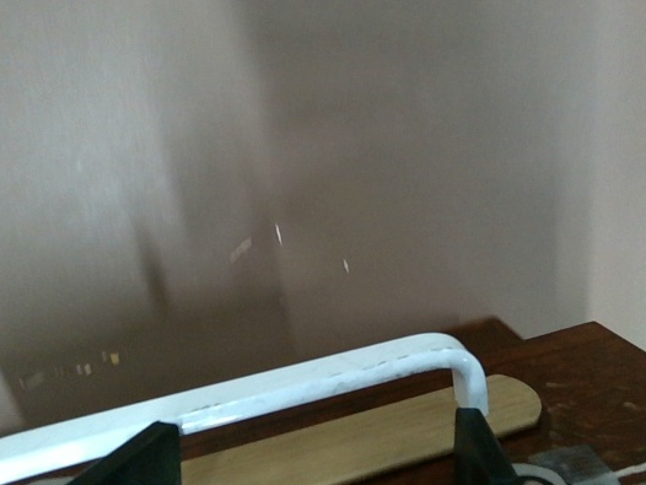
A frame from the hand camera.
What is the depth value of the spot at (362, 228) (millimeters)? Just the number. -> 296
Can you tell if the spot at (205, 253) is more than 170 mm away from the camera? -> Yes
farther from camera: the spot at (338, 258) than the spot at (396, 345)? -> Yes
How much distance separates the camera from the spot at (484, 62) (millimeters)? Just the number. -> 279
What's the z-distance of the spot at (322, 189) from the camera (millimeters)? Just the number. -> 284
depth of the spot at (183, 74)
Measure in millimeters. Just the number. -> 252
